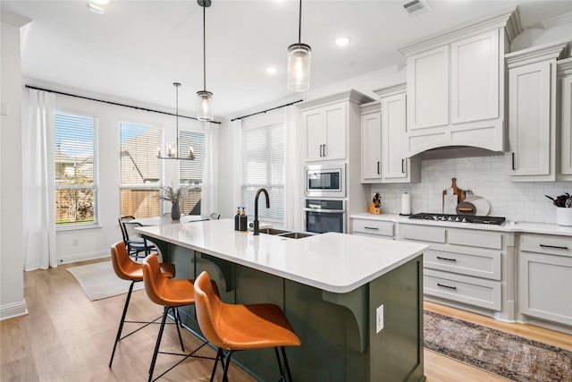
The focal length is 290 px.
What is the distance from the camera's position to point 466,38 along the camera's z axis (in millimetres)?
2930

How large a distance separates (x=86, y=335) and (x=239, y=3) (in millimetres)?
3227

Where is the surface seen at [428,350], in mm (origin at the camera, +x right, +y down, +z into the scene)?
(1118, 1247, 2281)

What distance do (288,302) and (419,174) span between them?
2794 mm

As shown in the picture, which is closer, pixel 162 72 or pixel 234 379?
pixel 234 379

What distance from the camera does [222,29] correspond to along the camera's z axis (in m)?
3.07

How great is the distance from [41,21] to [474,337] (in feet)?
16.5

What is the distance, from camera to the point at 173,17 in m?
2.84

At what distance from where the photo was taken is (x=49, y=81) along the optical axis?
457 cm

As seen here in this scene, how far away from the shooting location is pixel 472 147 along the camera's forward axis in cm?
309

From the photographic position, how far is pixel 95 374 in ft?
6.59

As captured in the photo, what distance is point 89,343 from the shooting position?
94.7 inches

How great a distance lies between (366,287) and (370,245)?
529 mm

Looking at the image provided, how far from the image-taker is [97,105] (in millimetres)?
5164

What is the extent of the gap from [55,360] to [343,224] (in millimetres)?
3103

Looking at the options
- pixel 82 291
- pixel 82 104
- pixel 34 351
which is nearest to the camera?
pixel 34 351

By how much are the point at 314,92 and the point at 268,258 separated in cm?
405

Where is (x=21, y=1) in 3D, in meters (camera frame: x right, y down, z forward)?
(-2.35, -1.69, 2.59)

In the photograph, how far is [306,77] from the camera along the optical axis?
1816mm

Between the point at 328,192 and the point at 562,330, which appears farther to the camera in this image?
the point at 328,192

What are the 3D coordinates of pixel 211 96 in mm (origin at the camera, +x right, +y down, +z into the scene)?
(-678, -861, 2643)

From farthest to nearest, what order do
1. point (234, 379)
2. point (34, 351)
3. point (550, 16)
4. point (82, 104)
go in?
point (82, 104), point (550, 16), point (34, 351), point (234, 379)

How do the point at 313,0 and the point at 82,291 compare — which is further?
the point at 82,291
